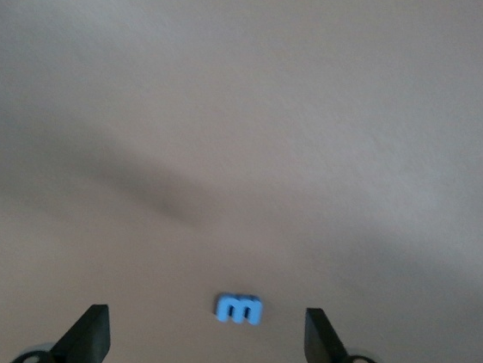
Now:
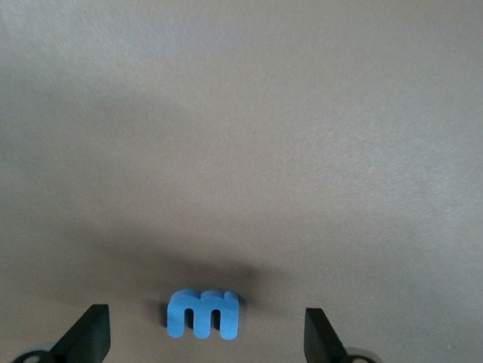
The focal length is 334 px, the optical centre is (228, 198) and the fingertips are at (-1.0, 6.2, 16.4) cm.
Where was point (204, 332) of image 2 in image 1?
[239, 319]
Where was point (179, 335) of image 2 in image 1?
[224, 320]
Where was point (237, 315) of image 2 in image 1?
[260, 310]
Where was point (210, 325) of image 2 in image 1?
[242, 316]
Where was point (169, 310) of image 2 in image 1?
[219, 305]
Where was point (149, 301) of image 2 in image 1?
[207, 298]
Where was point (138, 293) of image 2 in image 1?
[201, 294]
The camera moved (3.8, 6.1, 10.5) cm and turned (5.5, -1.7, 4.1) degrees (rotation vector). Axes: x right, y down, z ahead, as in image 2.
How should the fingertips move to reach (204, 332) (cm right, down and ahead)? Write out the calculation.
In image 1: (239, 319)
Lens distortion: small
Without the rotation = (239, 319) rotated by (-5.5, 1.7, -4.1) degrees = (260, 355)
Shift in x = 260 - 204 = 56 px
Pixels from centre = 260 - 228 = 32 px
Depth = (focal length * move right - pixels from centre * move ahead) / shift = (334 * 3.8 - 32 * 10.5) / 56 = (1269.2 - 336) / 56 = 933.2 / 56 = 16.7 cm
Right of the camera = (x - centre x) * depth / focal length = (204 - 228) * 16.7 / 334 = -1.2 cm
Down from the camera = (y - centre y) * depth / focal length = (332 - 198) * 16.7 / 334 = 6.7 cm
Offset = (right, down, depth) - fingertips = (-1.2, 6.7, 16.7) - (-1.0, 6.2, 16.4) = (-0.2, 0.5, 0.3) cm
Between the fingers? yes
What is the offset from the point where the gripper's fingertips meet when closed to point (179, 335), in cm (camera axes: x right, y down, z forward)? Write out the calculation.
In image 1: (224, 320)
Lens distortion: small
Without the rotation = (224, 320) rotated by (-5.5, 1.7, -4.1) degrees = (244, 357)
Shift in x = 244 - 179 = 65 px
Pixels from centre = 244 - 228 = 16 px
Depth = (focal length * move right - pixels from centre * move ahead) / shift = (334 * 3.8 - 16 * 10.5) / 65 = (1269.2 - 168) / 65 = 1101.2 / 65 = 16.9 cm
Right of the camera = (x - centre x) * depth / focal length = (179 - 228) * 16.9 / 334 = -2.5 cm
Down from the camera = (y - centre y) * depth / focal length = (335 - 198) * 16.9 / 334 = 6.9 cm
Offset = (right, down, depth) - fingertips = (-2.5, 6.9, 16.9) - (-1.0, 6.2, 16.4) = (-1.5, 0.7, 0.5) cm
Between the fingers? yes
